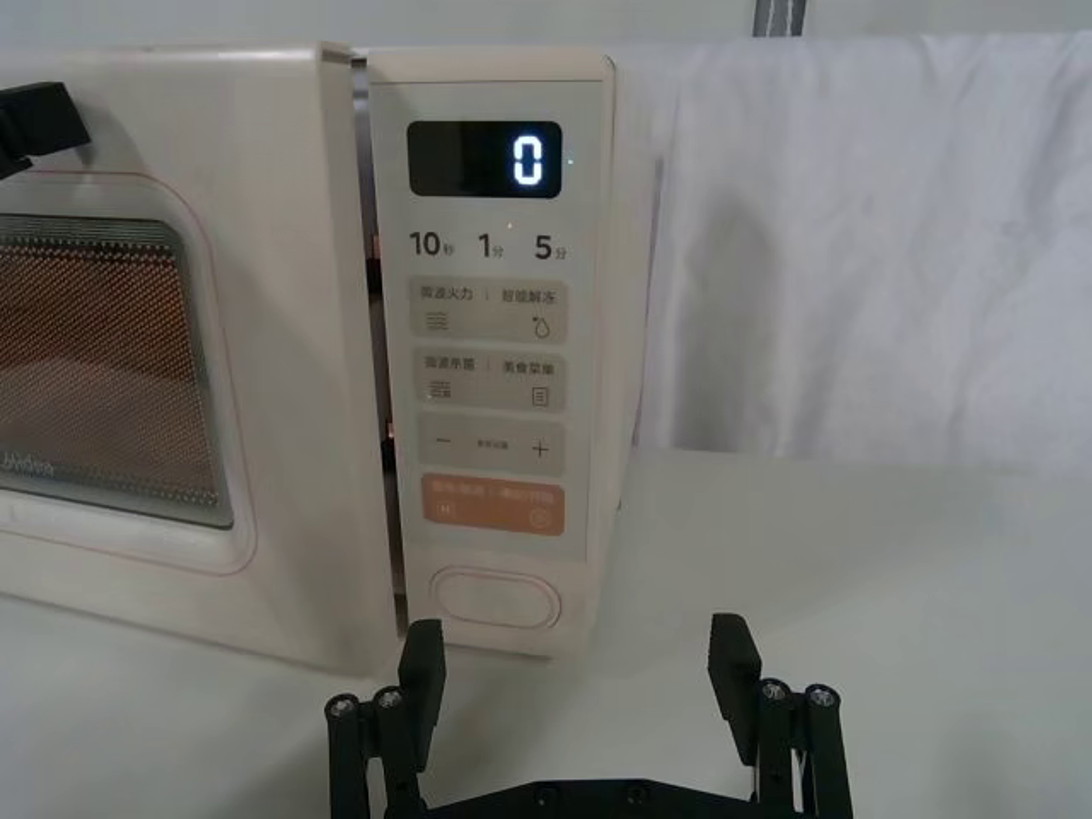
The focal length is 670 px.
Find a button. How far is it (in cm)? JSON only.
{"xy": [497, 601], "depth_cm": 29.0}
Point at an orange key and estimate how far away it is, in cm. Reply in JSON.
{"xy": [492, 499], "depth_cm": 27.1}
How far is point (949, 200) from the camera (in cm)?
50.6
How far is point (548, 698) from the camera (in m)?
0.293
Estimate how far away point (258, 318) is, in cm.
23.6
